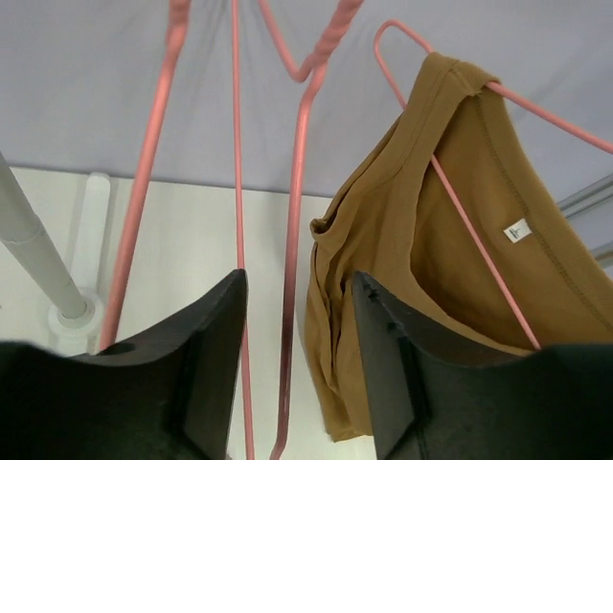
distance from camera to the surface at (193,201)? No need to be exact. The depth is 56 centimeters.
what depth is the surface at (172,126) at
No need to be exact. Somewhere near 44 centimeters.
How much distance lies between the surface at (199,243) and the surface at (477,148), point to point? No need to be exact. ~39 centimeters
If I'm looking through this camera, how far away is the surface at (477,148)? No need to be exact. Roughly 27 centimeters from the viewpoint.
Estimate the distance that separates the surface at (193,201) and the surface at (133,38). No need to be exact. Close to 26 centimeters.
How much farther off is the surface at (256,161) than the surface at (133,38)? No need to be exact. 19 centimeters, approximately.
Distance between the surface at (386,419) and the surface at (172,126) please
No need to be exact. Looks like 43 centimeters.
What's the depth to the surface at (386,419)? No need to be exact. 9 centimeters from the camera.
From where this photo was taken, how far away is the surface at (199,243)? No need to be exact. Somewhere near 53 centimeters.
